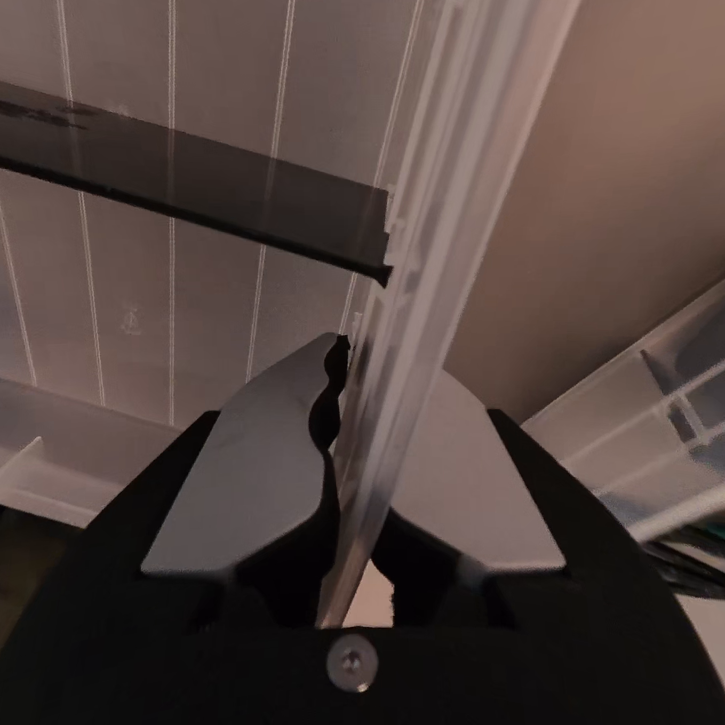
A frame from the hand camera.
In camera coordinates, pixel (117,541) has a depth of 6.8 cm.
In camera coordinates, pixel (349,318) has a depth of 17.5 cm.
In camera coordinates, pixel (656,309) has a depth of 18.5 cm.
In camera coordinates, pixel (458,659) has a depth of 5.0 cm.
In camera coordinates, pixel (46,401) has a depth of 21.9 cm.
